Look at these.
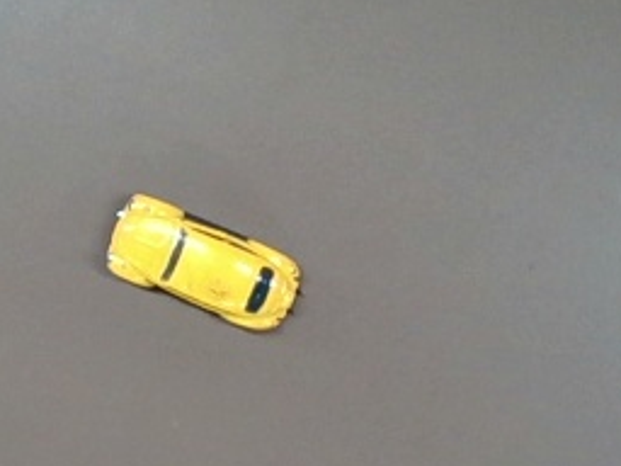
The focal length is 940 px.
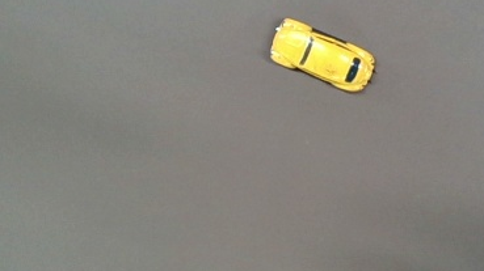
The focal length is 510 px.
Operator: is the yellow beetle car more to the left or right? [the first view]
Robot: Left.
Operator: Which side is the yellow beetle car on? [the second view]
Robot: Right.
